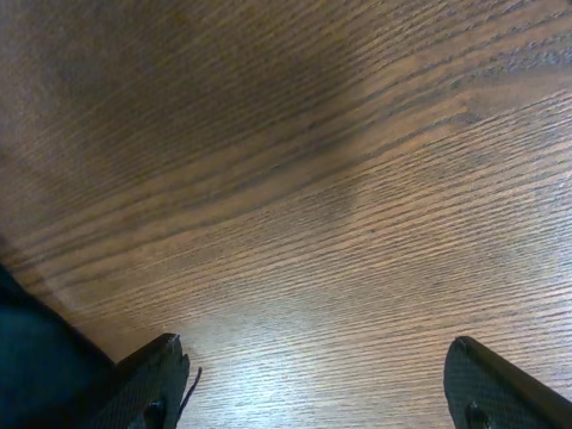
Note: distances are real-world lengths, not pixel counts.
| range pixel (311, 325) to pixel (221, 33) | 127 mm |
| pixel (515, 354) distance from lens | 143 mm |
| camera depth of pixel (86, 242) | 213 mm |
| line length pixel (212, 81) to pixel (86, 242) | 119 mm |
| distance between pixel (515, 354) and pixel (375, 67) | 120 mm |
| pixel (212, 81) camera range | 152 mm |
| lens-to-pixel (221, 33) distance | 144 mm |
